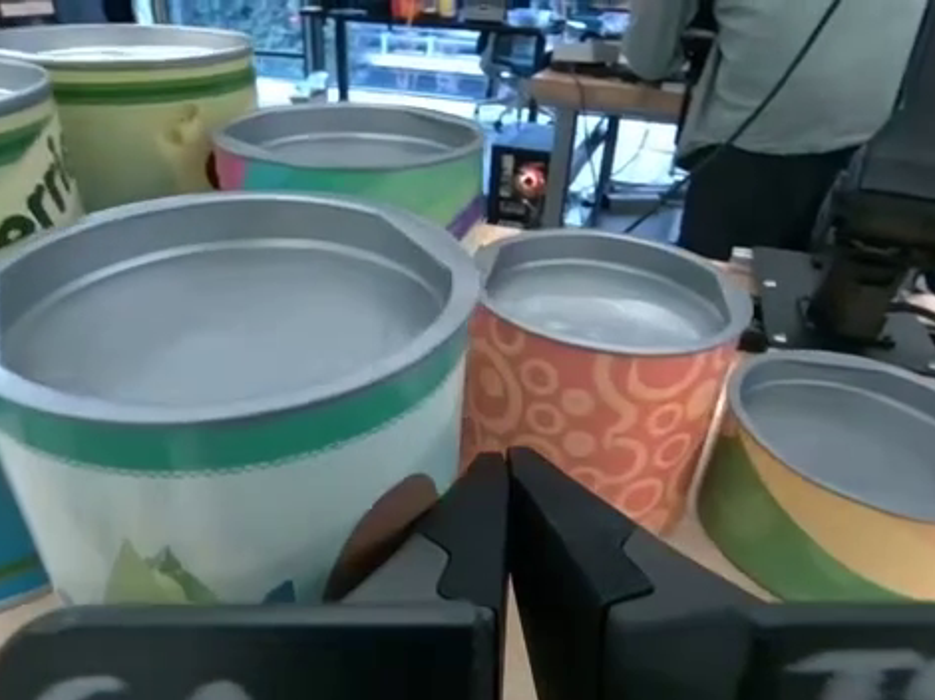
[request] Is it true that the orange-patterned can @ (609, 321) is within 20 mm of the gripper's pointing axis?
Options: No | Yes
[reply] No
[request] Which vertical direction in the frame gets the orange-patterned can @ (609, 321) over to the white-and-green can @ (150, 80)?
Options: up | down
[reply] up
[request] Which way must the white-and-green can @ (150, 80) move to reach the orange-patterned can @ (609, 321), left or right?
Options: right | left
[reply] right
[request] Will moving the gripper forward by 200 mm overshoot the white-and-green can @ (150, 80) at the fingertips?
Options: Yes | No
[reply] Yes
[request] Picture the gripper moving 27 mm forward the way it points: would its fingertips end up short of the orange-patterned can @ (609, 321)?
Options: Yes | No
[reply] Yes
